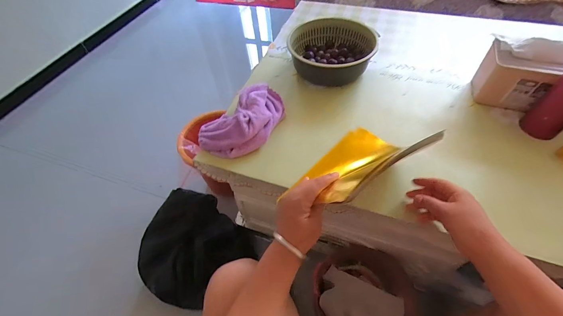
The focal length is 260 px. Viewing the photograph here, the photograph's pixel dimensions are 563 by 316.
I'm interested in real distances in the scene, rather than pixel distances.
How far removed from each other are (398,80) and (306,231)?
50.6cm

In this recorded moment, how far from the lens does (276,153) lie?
581 mm

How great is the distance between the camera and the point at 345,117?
0.632 m

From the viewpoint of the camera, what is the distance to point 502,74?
1.819 feet

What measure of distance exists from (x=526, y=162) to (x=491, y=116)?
13.3cm

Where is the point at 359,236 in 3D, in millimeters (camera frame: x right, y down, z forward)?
(198, 201, 674)

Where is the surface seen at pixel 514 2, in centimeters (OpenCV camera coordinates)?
(96.8, -64.7, 109.9)

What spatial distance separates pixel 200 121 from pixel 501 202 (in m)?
0.935

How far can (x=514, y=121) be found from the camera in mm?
573

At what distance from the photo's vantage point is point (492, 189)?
49.4cm

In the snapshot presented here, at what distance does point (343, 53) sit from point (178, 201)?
2.092 feet

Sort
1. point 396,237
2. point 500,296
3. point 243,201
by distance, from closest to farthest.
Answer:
1. point 500,296
2. point 396,237
3. point 243,201

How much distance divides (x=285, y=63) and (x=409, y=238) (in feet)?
1.803

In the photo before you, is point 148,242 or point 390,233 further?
point 148,242

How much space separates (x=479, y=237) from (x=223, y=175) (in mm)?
459

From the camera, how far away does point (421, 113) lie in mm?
602

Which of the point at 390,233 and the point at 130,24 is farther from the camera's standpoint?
the point at 130,24

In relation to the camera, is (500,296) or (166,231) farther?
(166,231)

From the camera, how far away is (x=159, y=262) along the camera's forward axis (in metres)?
0.840

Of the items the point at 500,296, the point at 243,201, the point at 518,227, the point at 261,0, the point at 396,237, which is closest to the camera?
the point at 500,296

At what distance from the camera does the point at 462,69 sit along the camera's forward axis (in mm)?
685

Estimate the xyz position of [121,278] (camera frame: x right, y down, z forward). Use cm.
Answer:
(-65.8, 49.8, 108.9)

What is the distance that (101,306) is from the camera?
96.1 cm
